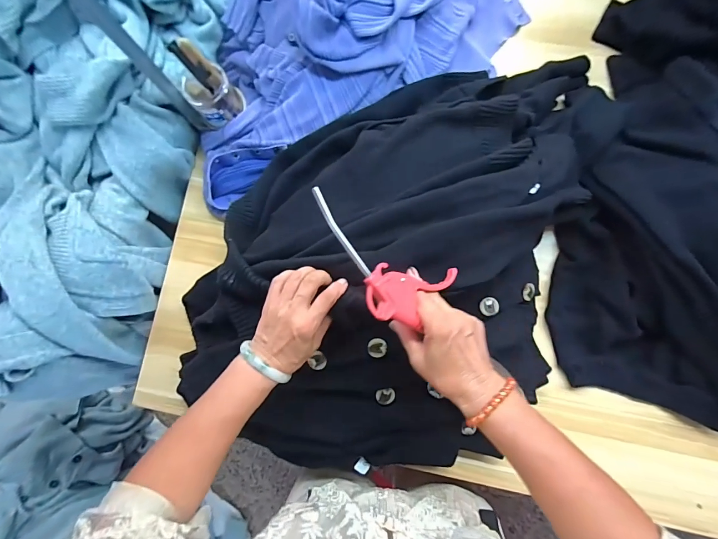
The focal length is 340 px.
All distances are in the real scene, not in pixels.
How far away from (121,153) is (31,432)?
1077 millimetres

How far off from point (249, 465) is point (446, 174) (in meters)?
1.257

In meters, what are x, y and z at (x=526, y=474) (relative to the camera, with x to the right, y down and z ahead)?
(0.155, 0.189, 0.318)

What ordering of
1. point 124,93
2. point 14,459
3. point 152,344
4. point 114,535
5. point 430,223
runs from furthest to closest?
point 14,459 > point 152,344 > point 124,93 > point 430,223 > point 114,535

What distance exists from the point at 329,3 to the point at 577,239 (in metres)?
0.517

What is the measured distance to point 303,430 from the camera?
51.7 cm

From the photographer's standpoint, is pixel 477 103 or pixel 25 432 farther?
pixel 25 432

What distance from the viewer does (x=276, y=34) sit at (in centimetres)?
55.6

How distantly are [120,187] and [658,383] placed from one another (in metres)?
0.909

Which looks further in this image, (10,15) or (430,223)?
(10,15)

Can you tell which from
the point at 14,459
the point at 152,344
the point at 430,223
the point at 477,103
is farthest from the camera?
the point at 14,459

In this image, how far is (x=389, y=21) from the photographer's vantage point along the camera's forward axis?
505 mm

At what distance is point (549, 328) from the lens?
0.564 meters

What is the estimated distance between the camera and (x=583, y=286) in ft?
1.801

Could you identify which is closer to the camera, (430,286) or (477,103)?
(430,286)

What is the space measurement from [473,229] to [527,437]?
0.714 ft

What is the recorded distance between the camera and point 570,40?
0.763m

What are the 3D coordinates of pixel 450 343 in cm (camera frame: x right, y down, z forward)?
(9.0, 7.3, 34.2)

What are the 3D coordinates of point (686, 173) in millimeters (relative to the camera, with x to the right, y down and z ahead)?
(438, -129, 461)

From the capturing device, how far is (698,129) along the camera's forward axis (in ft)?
1.547

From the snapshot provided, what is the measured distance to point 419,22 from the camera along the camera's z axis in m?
0.548

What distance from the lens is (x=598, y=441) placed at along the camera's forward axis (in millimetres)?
627

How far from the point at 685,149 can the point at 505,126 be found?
23.7cm
